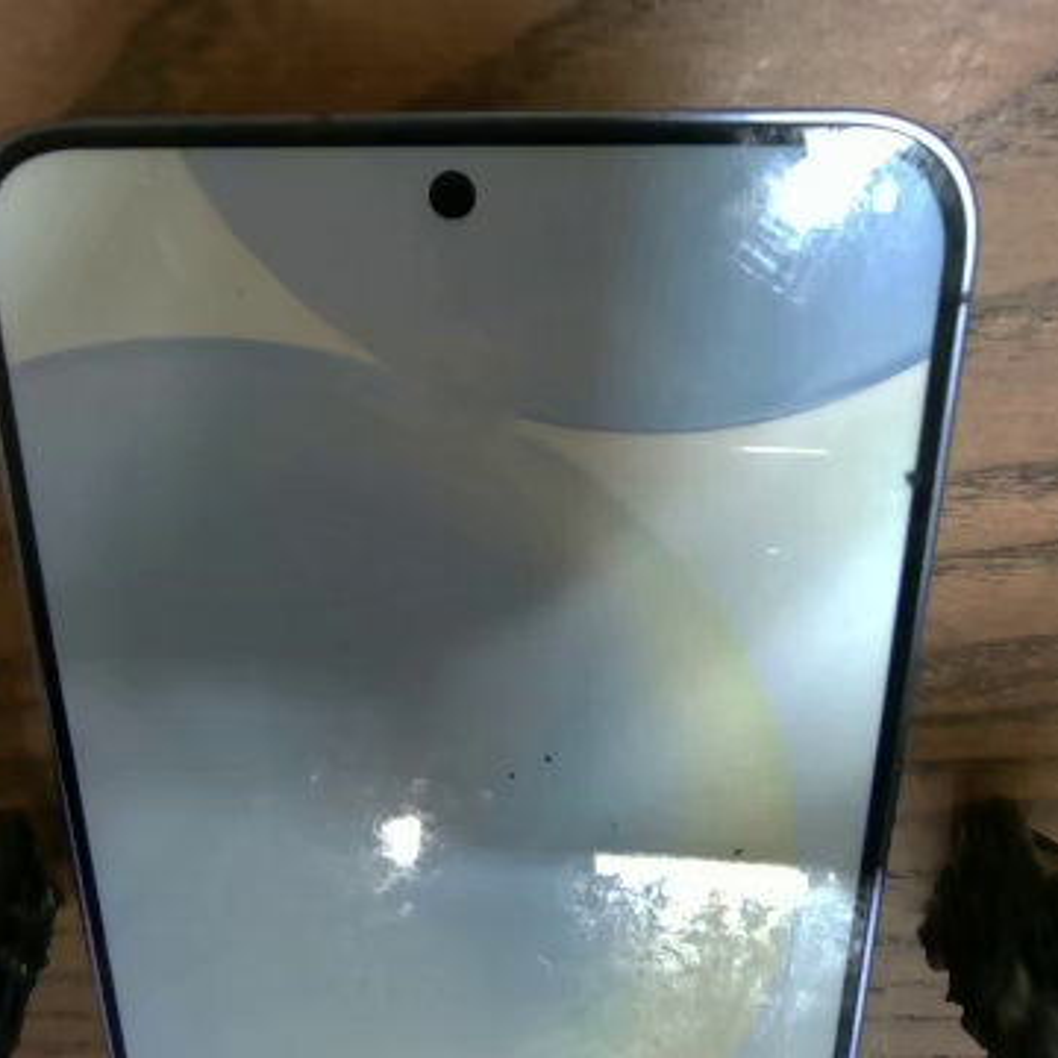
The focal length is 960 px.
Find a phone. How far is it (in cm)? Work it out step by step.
Pixel: (477, 386)
Endpoints: (26, 594), (923, 582)
Apparent span = sqrt((923 - 26)^2 + (594 - 582)^2) = 897 px
Physical span: about 7.5 cm
Depth = focal length * physical span / apparent span = 960 * 7.5 / 897 = 8.0 cm
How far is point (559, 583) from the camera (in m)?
0.078
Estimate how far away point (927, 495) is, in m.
0.075
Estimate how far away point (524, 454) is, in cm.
7.5
